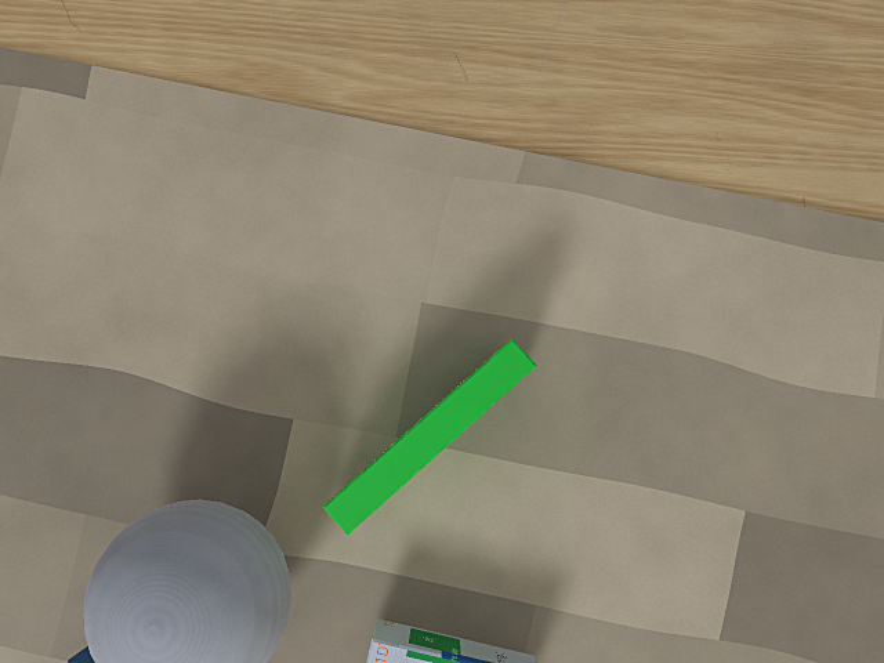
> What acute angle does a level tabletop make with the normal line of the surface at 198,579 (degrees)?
56
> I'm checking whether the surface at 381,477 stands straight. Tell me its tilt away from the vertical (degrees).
90
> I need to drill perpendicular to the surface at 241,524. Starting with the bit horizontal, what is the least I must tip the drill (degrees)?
10
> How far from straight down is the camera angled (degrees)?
5
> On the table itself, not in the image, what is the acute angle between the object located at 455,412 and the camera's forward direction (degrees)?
50
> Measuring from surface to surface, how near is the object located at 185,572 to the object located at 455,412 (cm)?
2.2
